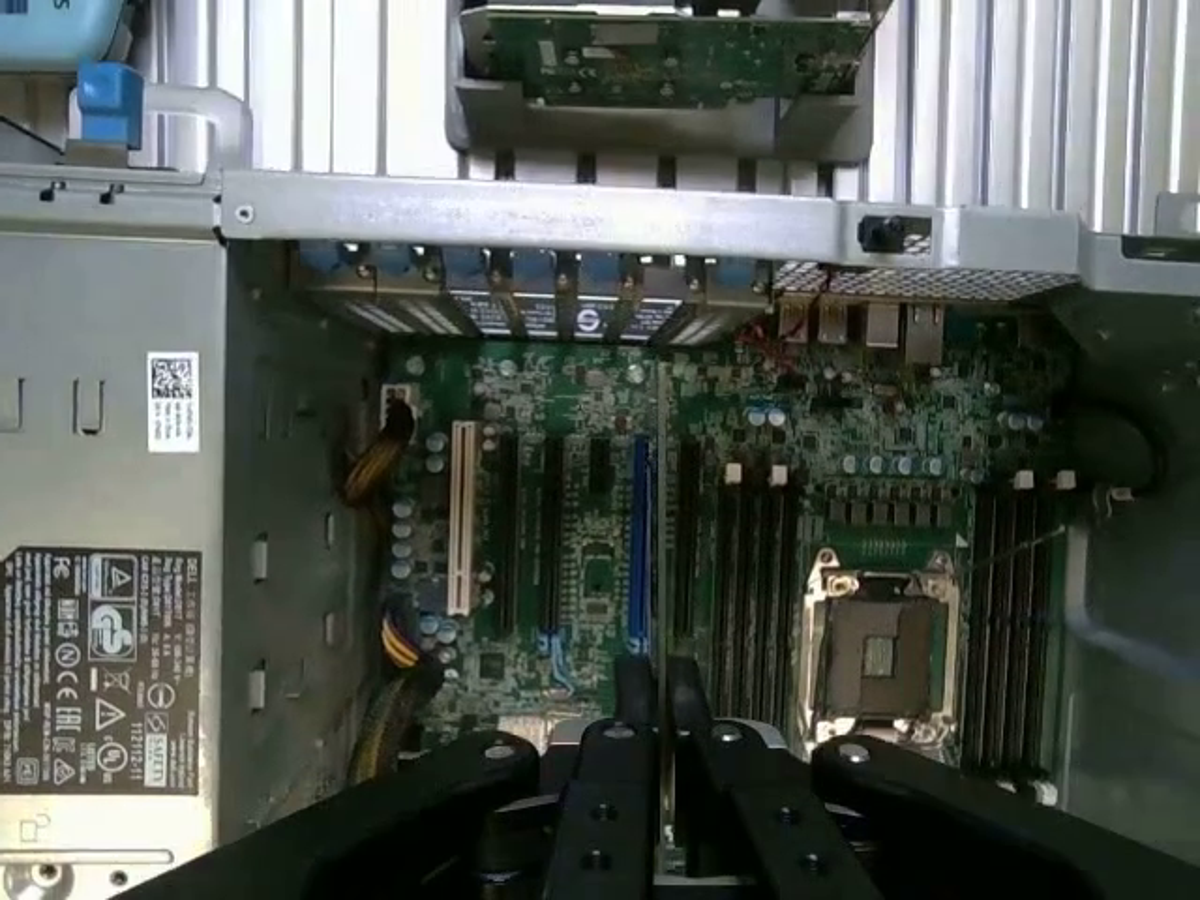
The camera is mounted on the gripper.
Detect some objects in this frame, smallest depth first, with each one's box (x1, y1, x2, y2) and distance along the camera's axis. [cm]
light blue plastic object: [77, 62, 144, 150]; 18.6 cm
green circuit board: [476, 9, 874, 109]; 30.1 cm
black RAM slot: [495, 433, 521, 636]; 33.5 cm
black RAM slot: [538, 435, 566, 634]; 33.6 cm
black RAM slot: [589, 437, 613, 497]; 33.6 cm
black RAM slot: [673, 441, 703, 639]; 33.7 cm
blue expansion slot: [626, 437, 652, 654]; 33.8 cm
black RAM slot: [712, 486, 742, 716]; 33.9 cm
black RAM slot: [769, 486, 799, 733]; 33.9 cm
black RAM slot: [731, 469, 761, 716]; 34.1 cm
black RAM slot: [748, 488, 784, 722]; 34.2 cm
CPU socket: [797, 548, 960, 758]; 34.4 cm
green circuit board: [388, 315, 1071, 742]; 34.4 cm
black RAM slot: [1020, 497, 1056, 772]; 34.6 cm
black RAM slot: [1001, 491, 1037, 771]; 34.7 cm
black RAM slot: [960, 489, 998, 771]; 34.7 cm

